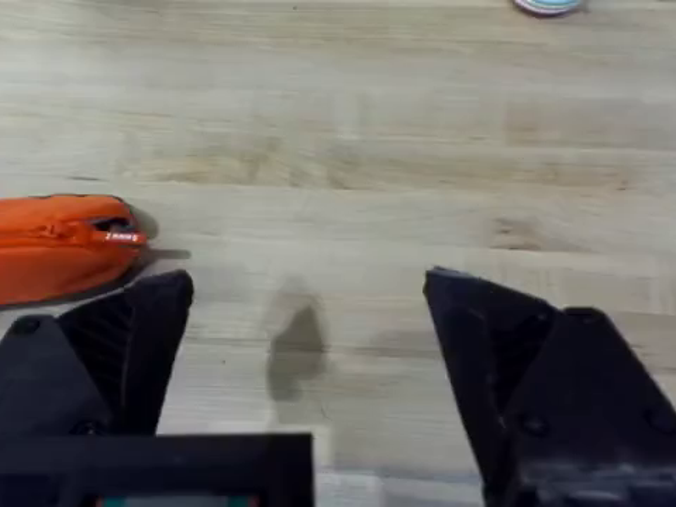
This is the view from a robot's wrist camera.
Q: Of the spot at column 383, row 369 and the spot at column 461, row 49, which lies nearer to the camera?
A: The spot at column 383, row 369
Q: How much distance separates the camera from the spot at column 518, row 38?
A: Approximately 46.8 centimetres
Q: I need the actual distance from the spot at column 518, row 38 to the spot at column 461, row 49, not the on-screen one.
A: Approximately 5.2 centimetres
Q: Determine whether the spot at column 440, row 240 is located at a distance greater than 100 centimetres from the camera. True or false?
A: False
Q: From the camera, how far is the spot at column 495, row 234?
A: Approximately 42.8 centimetres
